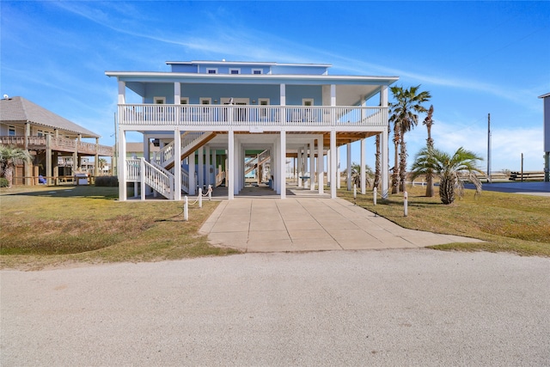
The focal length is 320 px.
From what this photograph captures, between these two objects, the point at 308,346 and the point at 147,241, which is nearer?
the point at 308,346

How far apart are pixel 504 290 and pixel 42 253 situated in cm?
1062

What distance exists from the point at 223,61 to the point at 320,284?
21220 mm

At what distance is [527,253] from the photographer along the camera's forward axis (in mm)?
6652

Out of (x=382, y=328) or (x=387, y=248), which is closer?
(x=382, y=328)

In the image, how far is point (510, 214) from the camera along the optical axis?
12766 mm

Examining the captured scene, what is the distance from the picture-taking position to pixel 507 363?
9.52 feet

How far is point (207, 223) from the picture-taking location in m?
10.6

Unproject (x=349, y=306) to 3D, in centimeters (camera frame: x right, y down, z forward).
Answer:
(96, 159, 412)

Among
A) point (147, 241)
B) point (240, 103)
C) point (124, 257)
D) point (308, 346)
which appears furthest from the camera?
point (240, 103)

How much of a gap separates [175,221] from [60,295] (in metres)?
6.32

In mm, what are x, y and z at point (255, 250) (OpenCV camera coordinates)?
(-439, 1521, 7223)

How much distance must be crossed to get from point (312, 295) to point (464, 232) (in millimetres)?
7024

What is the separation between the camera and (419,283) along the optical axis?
16.3 feet

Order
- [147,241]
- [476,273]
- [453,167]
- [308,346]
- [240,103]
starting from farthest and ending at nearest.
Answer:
[240,103] > [453,167] > [147,241] > [476,273] > [308,346]

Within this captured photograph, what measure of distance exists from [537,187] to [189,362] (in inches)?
1231

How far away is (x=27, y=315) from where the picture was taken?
396 centimetres

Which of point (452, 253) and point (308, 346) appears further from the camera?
point (452, 253)

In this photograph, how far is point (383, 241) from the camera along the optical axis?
7992 millimetres

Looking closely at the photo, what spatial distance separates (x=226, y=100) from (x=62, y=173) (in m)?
33.2

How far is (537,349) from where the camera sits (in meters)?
3.11

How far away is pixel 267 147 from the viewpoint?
91.8 feet

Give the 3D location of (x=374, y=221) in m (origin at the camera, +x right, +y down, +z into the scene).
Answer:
(3.37, 1.28, 10.82)
